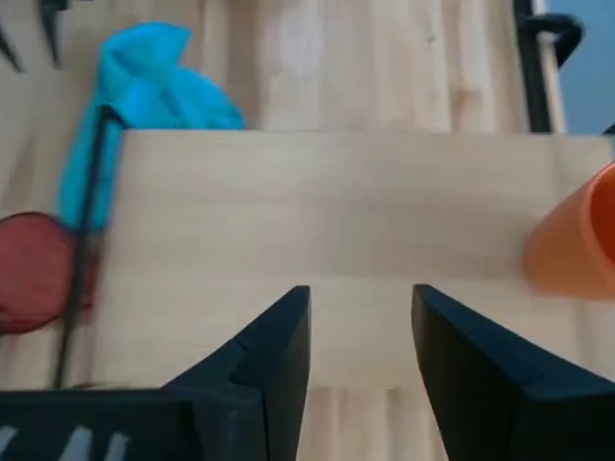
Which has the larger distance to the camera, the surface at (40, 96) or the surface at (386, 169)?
surface at (40, 96)
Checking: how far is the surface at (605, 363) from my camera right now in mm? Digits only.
289
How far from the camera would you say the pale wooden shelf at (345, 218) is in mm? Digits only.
325
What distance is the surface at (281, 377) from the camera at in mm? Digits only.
65
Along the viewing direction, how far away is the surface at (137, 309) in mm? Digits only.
311
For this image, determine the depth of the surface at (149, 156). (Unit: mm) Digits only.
344
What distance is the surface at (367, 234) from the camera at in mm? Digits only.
321
